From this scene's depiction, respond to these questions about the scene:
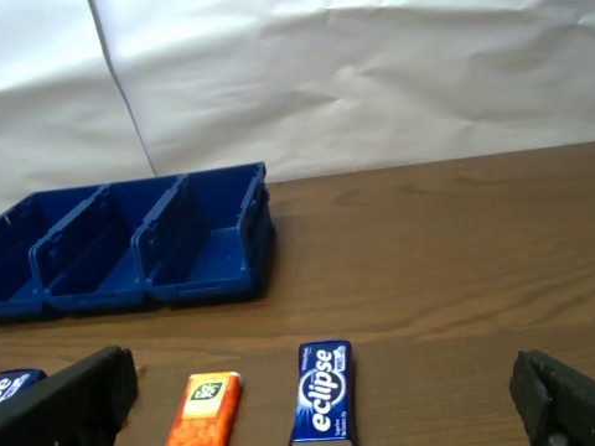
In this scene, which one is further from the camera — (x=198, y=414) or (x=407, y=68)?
(x=407, y=68)

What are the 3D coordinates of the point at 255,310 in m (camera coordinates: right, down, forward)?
(-0.038, 0.081, 0.379)

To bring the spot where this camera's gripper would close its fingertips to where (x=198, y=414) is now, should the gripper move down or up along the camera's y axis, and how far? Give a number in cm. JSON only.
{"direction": "down", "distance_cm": 9.5}

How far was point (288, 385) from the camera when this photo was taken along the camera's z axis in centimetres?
29.8

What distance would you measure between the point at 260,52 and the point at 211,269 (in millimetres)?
284

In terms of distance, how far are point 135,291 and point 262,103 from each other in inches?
12.04

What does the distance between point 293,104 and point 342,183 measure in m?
0.130

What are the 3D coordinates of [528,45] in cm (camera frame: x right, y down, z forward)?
(30.0, -23.1, 50.4)

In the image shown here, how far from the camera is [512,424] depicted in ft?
0.785

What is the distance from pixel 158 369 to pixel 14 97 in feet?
1.568

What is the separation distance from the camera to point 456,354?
29.3 cm

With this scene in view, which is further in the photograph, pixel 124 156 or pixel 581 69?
pixel 124 156

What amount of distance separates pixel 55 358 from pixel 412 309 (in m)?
0.318

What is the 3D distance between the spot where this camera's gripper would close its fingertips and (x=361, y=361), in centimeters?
22.2

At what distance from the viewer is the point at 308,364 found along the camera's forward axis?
0.276m

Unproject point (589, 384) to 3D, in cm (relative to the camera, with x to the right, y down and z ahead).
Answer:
(5.5, 3.0, 7.2)

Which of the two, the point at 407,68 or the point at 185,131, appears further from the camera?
the point at 185,131

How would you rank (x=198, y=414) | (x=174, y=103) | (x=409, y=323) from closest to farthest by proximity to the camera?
(x=198, y=414) < (x=409, y=323) < (x=174, y=103)

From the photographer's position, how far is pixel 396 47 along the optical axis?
1.681 feet

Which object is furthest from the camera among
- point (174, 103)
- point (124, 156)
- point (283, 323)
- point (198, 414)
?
point (124, 156)

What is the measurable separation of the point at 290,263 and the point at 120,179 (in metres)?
0.350

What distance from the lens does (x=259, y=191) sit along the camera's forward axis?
433mm

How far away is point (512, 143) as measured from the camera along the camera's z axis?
57.4 cm

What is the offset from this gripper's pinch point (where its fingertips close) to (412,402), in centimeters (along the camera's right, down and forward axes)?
(7.0, 8.9, 16.7)

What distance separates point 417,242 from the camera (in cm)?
42.8

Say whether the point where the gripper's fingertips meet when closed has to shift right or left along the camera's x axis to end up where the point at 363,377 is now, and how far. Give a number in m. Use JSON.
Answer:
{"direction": "right", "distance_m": 0.041}

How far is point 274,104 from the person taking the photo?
561 mm
